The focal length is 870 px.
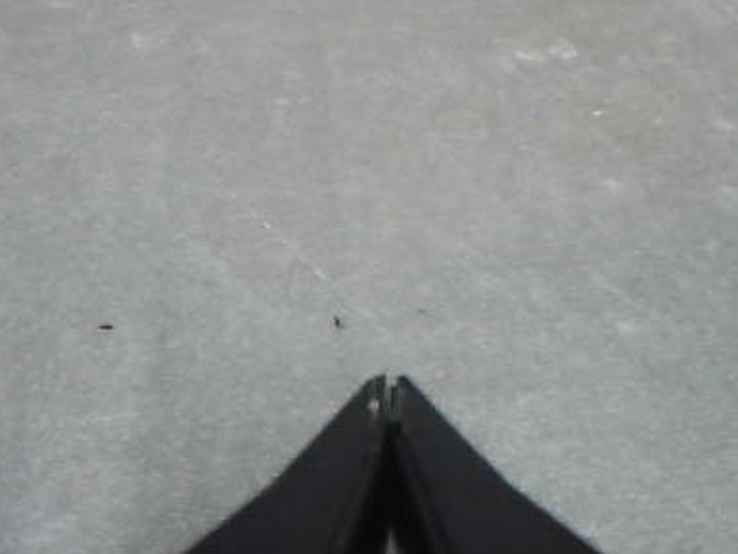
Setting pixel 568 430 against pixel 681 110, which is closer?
pixel 568 430

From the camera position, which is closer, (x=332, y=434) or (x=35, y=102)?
(x=332, y=434)

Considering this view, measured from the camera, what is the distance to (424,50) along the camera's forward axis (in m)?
0.425

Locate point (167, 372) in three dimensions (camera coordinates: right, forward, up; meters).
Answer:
(-0.061, 0.268, -0.029)

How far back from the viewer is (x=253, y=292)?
0.296m

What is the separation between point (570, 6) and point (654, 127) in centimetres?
12.2

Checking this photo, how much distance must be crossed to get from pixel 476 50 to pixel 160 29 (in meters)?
0.157

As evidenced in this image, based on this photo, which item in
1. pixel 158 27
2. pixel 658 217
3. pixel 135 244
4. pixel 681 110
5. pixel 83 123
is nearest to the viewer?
pixel 135 244

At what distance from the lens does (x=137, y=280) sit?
297 millimetres

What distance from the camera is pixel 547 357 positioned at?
0.915 feet

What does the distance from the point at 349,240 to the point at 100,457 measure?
0.116 metres

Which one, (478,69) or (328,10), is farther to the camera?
(328,10)

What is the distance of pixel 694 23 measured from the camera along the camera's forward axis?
1.507 ft

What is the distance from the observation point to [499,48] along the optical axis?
1.411ft

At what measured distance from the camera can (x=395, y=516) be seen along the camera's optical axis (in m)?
0.114

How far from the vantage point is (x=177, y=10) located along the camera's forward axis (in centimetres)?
44.5

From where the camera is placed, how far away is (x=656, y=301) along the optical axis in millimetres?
300

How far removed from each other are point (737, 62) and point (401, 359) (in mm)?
269

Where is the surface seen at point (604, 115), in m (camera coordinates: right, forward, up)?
(0.106, 0.388, 0.073)

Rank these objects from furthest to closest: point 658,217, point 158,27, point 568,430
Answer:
point 158,27
point 658,217
point 568,430

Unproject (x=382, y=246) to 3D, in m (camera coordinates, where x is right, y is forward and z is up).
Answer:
(0.005, 0.315, 0.011)

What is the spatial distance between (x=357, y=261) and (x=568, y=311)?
0.075m
